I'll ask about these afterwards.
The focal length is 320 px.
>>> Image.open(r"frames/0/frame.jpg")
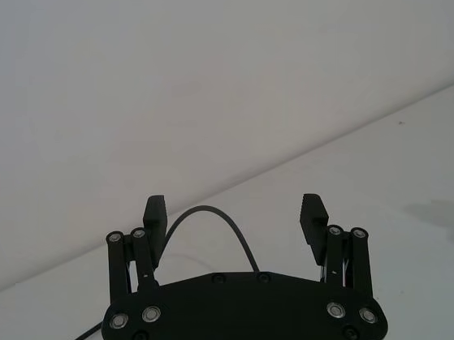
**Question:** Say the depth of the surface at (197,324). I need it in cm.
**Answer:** 9.9 cm

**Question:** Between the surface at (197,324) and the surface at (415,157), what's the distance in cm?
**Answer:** 42.3 cm

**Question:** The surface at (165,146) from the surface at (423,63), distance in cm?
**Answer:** 49.7 cm

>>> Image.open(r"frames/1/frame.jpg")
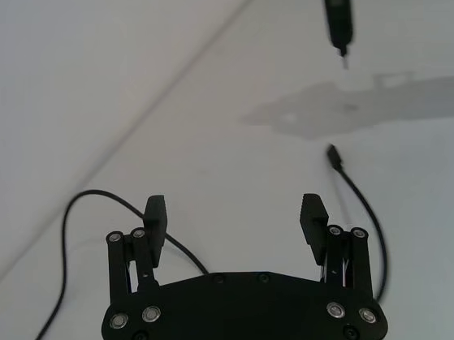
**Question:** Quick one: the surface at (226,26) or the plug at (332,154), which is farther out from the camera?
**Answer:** the surface at (226,26)

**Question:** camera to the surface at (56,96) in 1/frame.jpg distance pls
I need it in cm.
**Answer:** 40.3 cm

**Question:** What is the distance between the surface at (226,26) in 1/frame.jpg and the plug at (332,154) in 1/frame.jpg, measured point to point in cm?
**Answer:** 42.8 cm

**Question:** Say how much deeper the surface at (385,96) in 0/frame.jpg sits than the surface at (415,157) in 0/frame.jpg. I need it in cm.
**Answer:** 12.9 cm

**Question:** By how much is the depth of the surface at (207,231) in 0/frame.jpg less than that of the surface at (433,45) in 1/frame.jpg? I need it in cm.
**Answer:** 6.3 cm

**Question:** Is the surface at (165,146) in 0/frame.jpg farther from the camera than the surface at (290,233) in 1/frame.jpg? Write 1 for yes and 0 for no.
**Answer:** 1

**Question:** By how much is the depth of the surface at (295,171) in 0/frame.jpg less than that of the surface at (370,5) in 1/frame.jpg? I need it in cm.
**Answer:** 11.7 cm

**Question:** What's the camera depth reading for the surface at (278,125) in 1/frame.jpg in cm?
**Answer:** 38.8 cm

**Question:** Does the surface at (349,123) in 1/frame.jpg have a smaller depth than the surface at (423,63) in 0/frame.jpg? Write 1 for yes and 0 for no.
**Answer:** 1

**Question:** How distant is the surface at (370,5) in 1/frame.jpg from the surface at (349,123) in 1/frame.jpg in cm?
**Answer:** 33.2 cm

